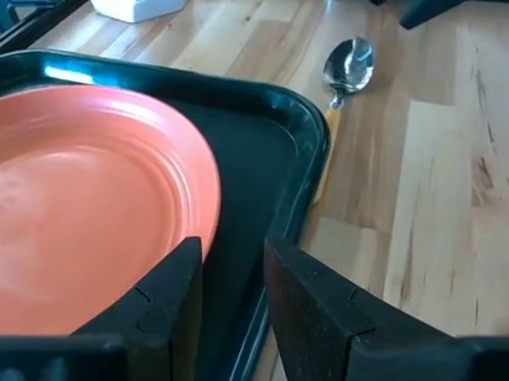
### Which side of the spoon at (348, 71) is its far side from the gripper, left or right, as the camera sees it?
right

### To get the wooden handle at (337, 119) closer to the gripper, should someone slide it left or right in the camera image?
left

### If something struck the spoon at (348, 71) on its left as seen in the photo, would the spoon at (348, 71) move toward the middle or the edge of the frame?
the edge

